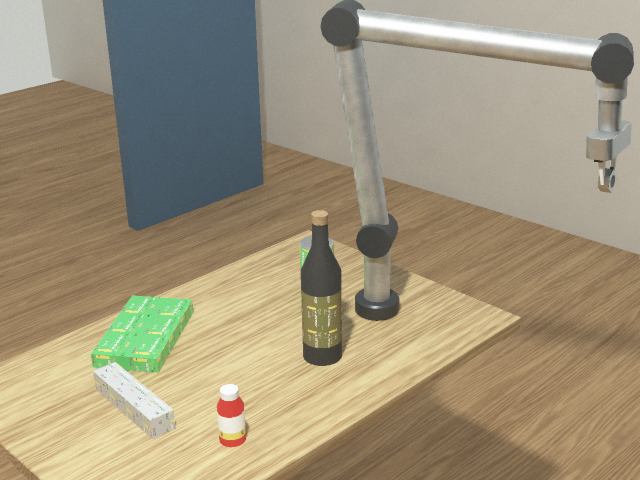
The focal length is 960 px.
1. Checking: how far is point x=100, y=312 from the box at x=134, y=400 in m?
Looks like 2.06 m.
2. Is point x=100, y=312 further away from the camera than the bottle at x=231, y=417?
yes
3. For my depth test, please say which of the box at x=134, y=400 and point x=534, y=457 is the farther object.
I'd go with point x=534, y=457.
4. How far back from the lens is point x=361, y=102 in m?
The camera is 1.80 m from point x=361, y=102.
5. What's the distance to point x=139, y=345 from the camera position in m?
Point x=139, y=345 sits about 1.84 m away.
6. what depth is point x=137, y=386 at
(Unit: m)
That's 1.70 m.
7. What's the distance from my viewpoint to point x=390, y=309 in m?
Approximately 1.97 m.
